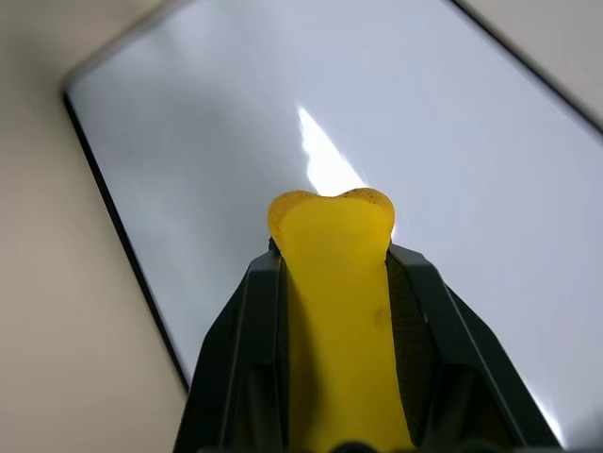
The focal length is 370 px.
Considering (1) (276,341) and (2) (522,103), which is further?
(2) (522,103)

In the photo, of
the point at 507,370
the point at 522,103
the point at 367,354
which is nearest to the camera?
the point at 507,370

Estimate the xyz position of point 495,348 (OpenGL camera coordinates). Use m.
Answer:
(0.035, -0.022, -0.065)

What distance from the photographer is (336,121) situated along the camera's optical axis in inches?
7.38

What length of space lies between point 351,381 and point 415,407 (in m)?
0.015

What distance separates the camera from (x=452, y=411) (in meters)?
0.065

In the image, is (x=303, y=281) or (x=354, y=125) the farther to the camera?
(x=354, y=125)

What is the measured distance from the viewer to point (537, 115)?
0.572ft

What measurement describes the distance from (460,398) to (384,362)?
0.022 metres

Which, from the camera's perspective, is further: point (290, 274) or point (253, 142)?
point (253, 142)

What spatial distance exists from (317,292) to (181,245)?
0.383 ft

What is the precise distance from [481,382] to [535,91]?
171 millimetres

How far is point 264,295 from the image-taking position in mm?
77

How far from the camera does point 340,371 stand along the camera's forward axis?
0.082 metres

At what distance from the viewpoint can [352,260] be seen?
0.092 metres

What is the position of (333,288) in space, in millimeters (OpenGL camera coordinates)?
(9, -15, -89)

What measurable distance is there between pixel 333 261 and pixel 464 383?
0.130ft

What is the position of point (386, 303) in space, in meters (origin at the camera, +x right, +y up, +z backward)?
(0.022, -0.019, -0.090)

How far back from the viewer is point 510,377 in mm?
62

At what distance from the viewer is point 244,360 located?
62 millimetres

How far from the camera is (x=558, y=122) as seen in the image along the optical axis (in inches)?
6.79

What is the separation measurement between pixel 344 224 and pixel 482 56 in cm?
14.6

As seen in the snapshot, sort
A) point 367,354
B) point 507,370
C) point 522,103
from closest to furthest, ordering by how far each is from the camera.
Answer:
point 507,370 → point 367,354 → point 522,103
